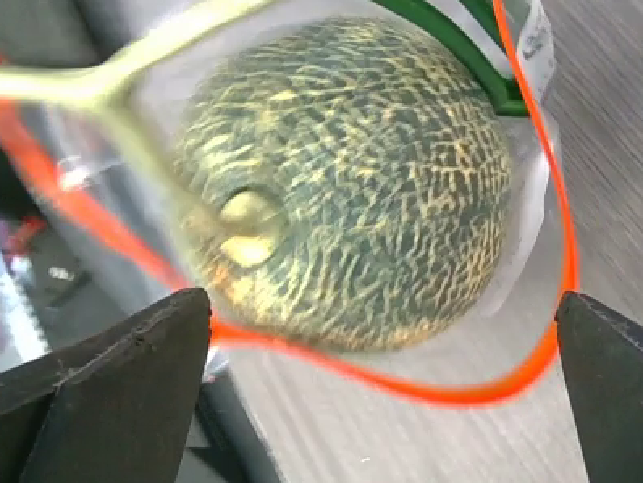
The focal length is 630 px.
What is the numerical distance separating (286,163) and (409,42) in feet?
0.173

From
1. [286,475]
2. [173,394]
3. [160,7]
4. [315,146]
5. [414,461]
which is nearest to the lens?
[173,394]

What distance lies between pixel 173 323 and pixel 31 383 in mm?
39

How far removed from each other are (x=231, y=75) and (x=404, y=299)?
0.263 feet

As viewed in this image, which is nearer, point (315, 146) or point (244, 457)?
point (315, 146)

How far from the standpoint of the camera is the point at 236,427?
0.428m

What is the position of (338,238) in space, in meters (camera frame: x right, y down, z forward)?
(0.005, -0.001, 0.167)

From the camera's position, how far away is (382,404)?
0.363 metres

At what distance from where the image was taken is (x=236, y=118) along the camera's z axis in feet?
0.574

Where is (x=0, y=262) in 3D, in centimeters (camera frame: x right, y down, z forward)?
(-26.2, 1.7, 55.0)

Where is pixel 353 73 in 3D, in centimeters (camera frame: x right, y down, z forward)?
(0.9, -4.6, 17.2)

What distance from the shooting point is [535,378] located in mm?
311

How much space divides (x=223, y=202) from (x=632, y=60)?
0.769 ft

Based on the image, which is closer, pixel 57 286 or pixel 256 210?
pixel 256 210

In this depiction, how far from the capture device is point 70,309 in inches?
19.75

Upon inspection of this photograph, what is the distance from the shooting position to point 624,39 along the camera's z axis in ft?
0.989

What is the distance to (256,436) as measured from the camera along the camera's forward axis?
0.419 metres

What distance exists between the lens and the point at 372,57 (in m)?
0.175

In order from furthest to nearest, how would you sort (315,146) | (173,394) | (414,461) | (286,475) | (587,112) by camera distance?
(286,475) → (414,461) → (587,112) → (315,146) → (173,394)

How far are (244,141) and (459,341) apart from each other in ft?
0.686

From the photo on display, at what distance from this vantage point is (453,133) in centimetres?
17.1

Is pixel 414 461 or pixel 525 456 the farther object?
pixel 414 461

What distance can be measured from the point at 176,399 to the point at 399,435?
0.248m
